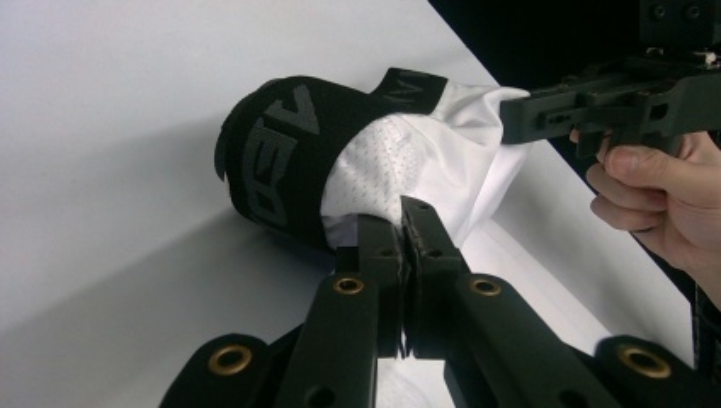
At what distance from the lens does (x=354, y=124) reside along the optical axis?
10.1 cm

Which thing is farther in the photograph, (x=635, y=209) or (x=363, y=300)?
(x=635, y=209)

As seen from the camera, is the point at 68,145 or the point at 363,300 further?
the point at 68,145

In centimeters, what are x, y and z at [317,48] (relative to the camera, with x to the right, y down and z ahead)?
(-3.0, -10.7, 25.2)

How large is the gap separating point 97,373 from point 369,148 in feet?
0.338

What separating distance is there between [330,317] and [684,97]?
8.82 inches

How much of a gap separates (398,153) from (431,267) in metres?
0.040

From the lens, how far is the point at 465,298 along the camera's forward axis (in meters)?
0.069

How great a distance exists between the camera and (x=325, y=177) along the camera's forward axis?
0.322 feet

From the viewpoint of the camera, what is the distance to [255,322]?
5.48 inches

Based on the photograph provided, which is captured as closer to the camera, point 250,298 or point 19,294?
point 19,294

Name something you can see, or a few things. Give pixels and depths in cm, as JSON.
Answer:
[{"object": "waistband", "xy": [281, 160], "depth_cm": 10.1}]

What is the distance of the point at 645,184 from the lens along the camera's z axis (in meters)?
0.220

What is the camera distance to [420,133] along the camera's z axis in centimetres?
12.7

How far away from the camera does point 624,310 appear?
311 mm

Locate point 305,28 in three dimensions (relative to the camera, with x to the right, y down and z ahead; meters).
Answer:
(-0.039, -0.123, 0.257)

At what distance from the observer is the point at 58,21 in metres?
0.159

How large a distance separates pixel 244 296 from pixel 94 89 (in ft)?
0.349
